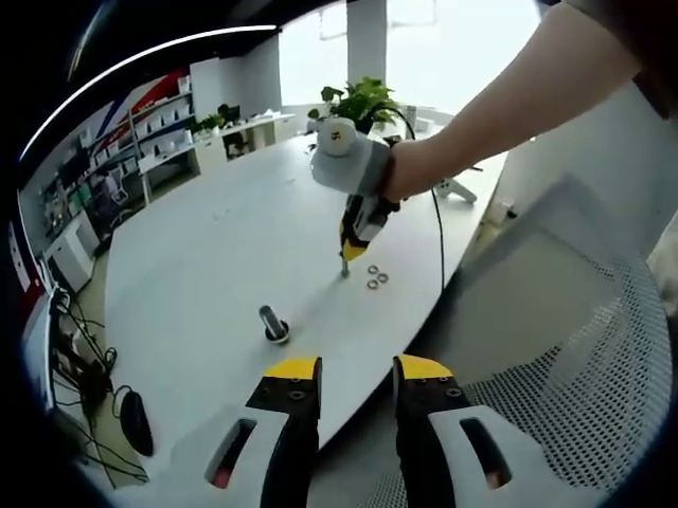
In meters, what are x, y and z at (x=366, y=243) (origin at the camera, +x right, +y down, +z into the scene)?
(0.014, -0.018, 0.292)

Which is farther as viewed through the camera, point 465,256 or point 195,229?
point 195,229

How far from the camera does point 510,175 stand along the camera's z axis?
182.0 cm

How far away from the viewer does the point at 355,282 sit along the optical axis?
14.64 inches

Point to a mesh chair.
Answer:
[572, 349]

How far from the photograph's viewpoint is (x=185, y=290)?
355 mm

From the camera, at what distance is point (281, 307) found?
0.335m

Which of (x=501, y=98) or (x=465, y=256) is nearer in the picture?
(x=501, y=98)

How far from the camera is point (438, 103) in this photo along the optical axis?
6.448ft

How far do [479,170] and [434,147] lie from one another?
2.717ft

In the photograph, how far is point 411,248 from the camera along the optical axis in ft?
1.426

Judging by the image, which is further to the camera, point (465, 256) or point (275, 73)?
point (275, 73)

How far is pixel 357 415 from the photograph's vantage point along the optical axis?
0.223 meters

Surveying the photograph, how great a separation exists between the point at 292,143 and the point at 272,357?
48.50 inches

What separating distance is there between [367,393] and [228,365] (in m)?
0.196

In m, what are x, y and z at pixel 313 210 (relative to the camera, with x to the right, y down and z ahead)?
(-0.106, -0.121, 0.551)

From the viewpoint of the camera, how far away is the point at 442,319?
12.75 inches

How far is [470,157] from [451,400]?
21.1cm
